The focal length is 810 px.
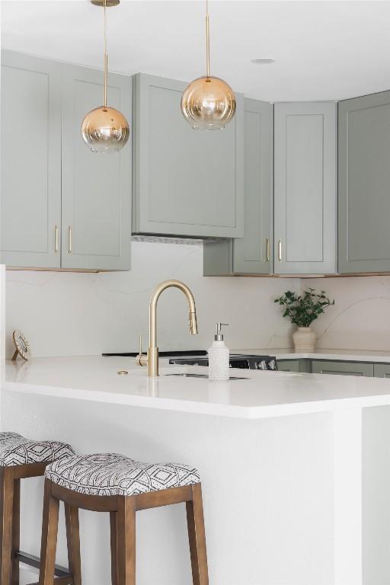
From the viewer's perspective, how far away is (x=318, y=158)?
15.4 ft

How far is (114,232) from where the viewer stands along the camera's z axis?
4.05 m

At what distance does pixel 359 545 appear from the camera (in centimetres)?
223

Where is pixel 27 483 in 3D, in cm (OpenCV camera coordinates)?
(-67, 76, 324)

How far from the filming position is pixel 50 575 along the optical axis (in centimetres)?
249

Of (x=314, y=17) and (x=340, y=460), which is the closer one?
(x=340, y=460)

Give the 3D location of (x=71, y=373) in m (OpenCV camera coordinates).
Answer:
(-0.47, 0.31, 3.13)

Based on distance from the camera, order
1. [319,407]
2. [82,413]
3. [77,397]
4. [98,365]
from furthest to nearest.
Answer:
1. [98,365]
2. [82,413]
3. [77,397]
4. [319,407]

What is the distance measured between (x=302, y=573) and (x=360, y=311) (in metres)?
2.97

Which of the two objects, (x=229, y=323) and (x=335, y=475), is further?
(x=229, y=323)

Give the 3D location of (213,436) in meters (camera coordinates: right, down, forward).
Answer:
(0.06, 0.44, 2.48)

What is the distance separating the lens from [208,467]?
2.50 m

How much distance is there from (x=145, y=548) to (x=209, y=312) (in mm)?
2288

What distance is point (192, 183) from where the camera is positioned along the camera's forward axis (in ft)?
14.1

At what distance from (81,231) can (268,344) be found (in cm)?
170

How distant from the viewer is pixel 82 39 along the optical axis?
3.59m

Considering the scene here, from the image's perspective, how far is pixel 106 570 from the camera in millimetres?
2881

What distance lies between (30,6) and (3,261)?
1118mm

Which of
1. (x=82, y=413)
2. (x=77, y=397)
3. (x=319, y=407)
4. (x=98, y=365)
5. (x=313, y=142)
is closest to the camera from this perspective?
(x=319, y=407)

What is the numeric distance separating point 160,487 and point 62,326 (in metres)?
2.13

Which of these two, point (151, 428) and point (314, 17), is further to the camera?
point (314, 17)

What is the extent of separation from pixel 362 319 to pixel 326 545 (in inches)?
117

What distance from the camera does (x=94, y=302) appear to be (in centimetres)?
441
